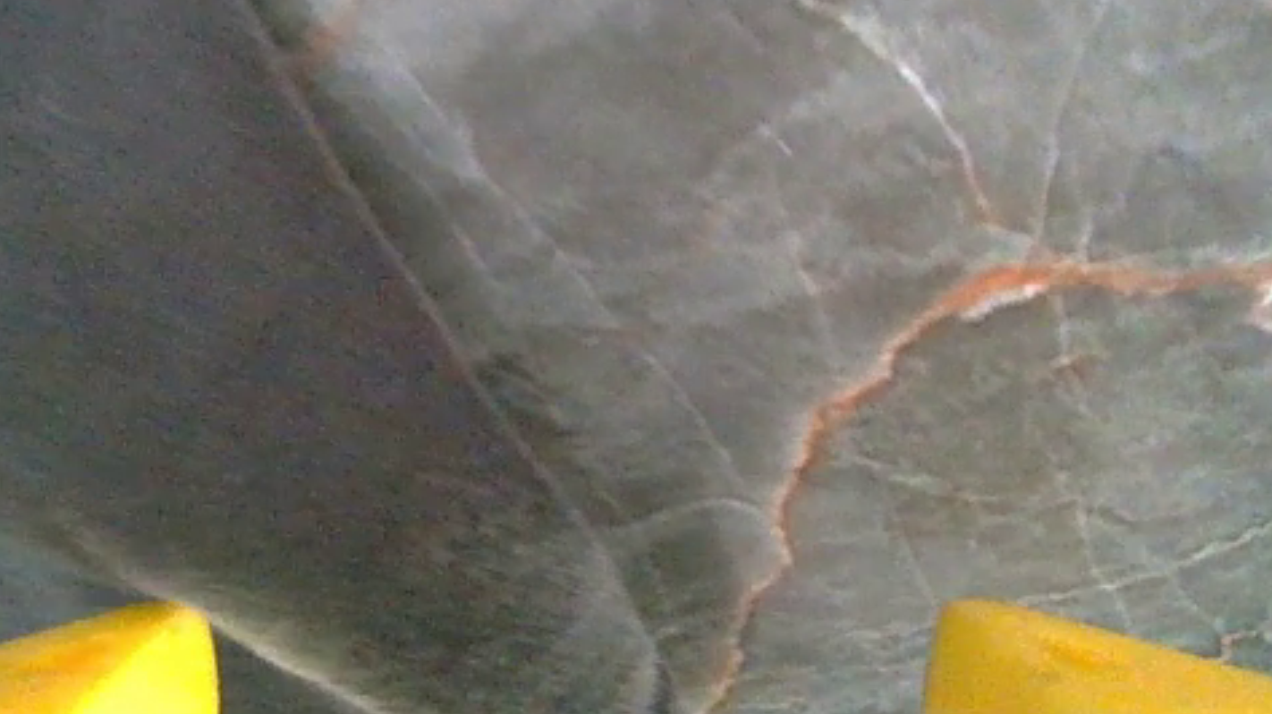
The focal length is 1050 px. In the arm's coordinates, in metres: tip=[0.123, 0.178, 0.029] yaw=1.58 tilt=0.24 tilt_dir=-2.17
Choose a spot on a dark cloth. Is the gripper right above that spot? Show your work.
Dark cloth: pixel (46, 269)
Going straight down, the gripper lands at: (586, 594)
Error right in the picture ≈ -0.050 m
Error up in the picture ≈ 0.031 m
Picture right, in the arm's axes = (cos(yaw), sin(yaw)) = (cos(1.58), sin(1.58)) = (-0.009, 1.000)
Picture up, in the arm's axes = (-sin(yaw), cos(yaw)) = (-1.000, -0.009)
Move = error right × picture right + error up × picture up = -0.050 × (-0.009, 1.000) + 0.031 × (-1.000, -0.009) = (-0.031, -0.050) m
Target = tip + move = (0.123, 0.178) + (-0.031, -0.050) = (0.092, 0.128) m
Length of the move = √((-0.031)² + (-0.050)²) = 0.059 m
Lined up (within 0.02 m)? 0.059 ≥ 0.02, so no
